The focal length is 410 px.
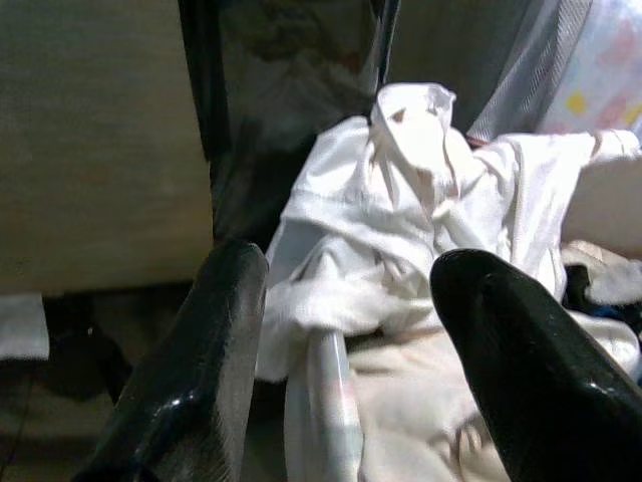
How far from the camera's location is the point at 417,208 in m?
0.262

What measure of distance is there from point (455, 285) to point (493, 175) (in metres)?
0.248

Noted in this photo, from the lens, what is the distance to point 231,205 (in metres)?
0.291

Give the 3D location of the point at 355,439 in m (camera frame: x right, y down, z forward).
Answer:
(0.017, 0.096, 0.188)

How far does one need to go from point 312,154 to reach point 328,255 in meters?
0.074

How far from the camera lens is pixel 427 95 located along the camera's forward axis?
0.312 meters

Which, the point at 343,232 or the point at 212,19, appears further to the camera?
the point at 343,232

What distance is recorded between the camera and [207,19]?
0.197 meters

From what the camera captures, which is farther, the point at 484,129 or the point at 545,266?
the point at 484,129

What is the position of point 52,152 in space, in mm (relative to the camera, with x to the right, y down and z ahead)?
(-147, -46, 221)

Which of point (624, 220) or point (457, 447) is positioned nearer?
point (457, 447)

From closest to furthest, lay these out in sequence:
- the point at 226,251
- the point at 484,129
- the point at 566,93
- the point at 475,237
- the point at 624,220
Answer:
the point at 226,251 → the point at 475,237 → the point at 624,220 → the point at 566,93 → the point at 484,129

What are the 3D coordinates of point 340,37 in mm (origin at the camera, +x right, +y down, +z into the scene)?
(13, -117, 238)

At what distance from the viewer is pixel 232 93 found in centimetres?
23.3

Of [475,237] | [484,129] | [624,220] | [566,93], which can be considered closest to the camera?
[475,237]

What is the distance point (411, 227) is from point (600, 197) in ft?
0.637

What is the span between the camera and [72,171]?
9.13 inches

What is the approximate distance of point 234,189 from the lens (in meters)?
0.283

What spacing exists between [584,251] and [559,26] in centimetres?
25.2

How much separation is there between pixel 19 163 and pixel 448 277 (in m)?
0.238

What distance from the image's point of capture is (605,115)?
44.7cm

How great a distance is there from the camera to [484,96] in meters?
0.548

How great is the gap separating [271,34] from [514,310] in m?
0.204
